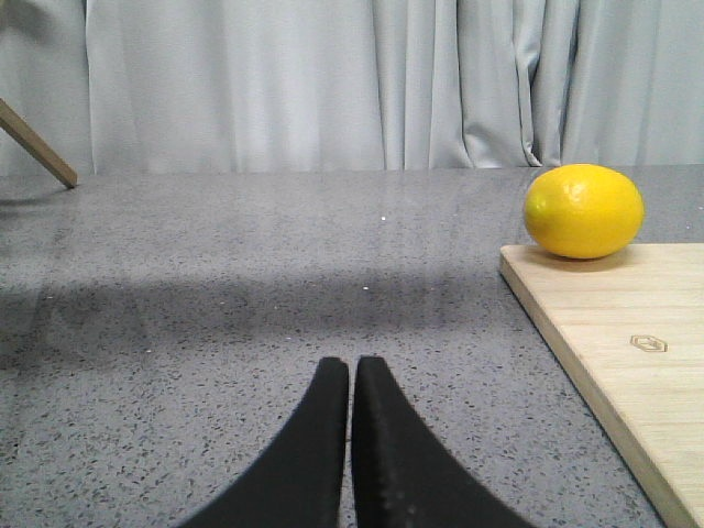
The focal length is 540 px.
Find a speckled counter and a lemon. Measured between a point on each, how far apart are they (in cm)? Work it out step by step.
Speckled counter: at (221, 309), depth ≈ 35.8 cm
Lemon: at (583, 210), depth ≈ 34.1 cm
Offset across the image ≈ 23.9 cm
Depth offset = 35.8 - 34.1 = 1.7 cm
Total distance = sqrt(offset across the image^2 + depth offset^2) = sqrt(23.9^2 + 1.7^2) = 24.0 cm
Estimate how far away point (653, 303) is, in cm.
32.0
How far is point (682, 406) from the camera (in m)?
0.232
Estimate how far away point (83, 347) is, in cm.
31.8
